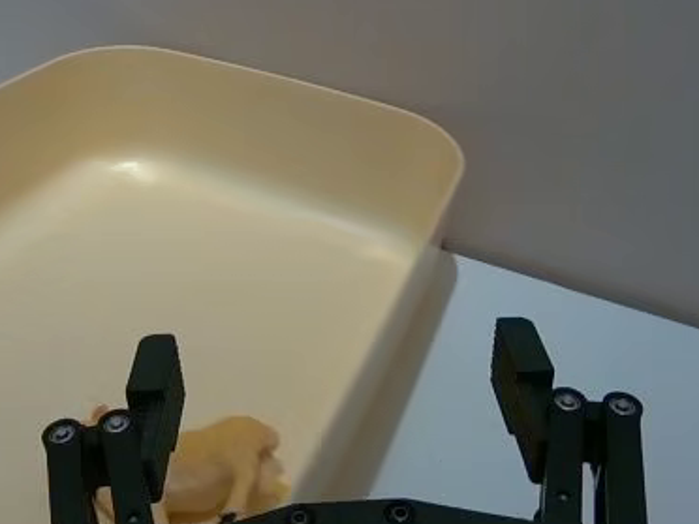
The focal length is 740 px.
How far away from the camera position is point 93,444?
0.499ft

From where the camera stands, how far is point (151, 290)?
1.281 ft

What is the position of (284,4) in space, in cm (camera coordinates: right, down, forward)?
(-3.6, -14.2, 39.4)

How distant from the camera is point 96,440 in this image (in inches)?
6.01

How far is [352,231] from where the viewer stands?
0.434m

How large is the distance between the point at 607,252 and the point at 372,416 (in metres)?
0.168

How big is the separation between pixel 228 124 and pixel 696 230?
0.264m

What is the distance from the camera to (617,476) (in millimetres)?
146

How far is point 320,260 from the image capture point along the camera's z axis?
42.2 cm

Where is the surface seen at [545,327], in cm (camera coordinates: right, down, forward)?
(10.3, 3.4, 39.9)

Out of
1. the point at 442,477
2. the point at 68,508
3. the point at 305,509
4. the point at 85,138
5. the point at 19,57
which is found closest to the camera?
the point at 305,509

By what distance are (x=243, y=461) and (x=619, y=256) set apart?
240 millimetres

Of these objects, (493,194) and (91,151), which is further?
(91,151)

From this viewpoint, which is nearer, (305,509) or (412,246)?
(305,509)

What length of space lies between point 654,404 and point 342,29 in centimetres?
24.7

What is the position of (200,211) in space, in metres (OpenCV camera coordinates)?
(-0.090, -0.031, 0.443)

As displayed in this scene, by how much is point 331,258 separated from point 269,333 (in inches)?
2.66

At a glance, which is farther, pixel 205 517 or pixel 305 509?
pixel 205 517

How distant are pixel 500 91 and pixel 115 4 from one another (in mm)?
236

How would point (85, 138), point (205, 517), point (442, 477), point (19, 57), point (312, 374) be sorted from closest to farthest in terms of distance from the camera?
point (205, 517)
point (442, 477)
point (312, 374)
point (85, 138)
point (19, 57)

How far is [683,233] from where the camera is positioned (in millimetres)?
393

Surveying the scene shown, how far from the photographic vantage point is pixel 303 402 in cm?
34.7

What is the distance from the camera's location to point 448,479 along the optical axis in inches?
12.73
